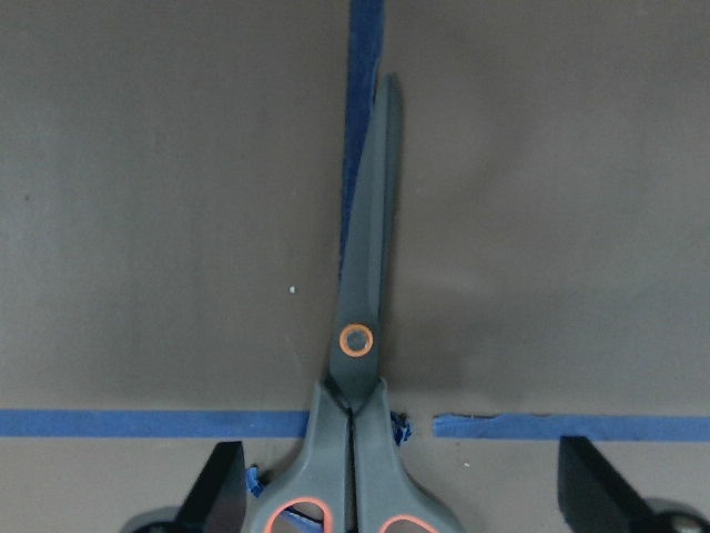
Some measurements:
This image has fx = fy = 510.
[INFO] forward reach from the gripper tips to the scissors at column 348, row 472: 1.5 centimetres
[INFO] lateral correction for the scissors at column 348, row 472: Left
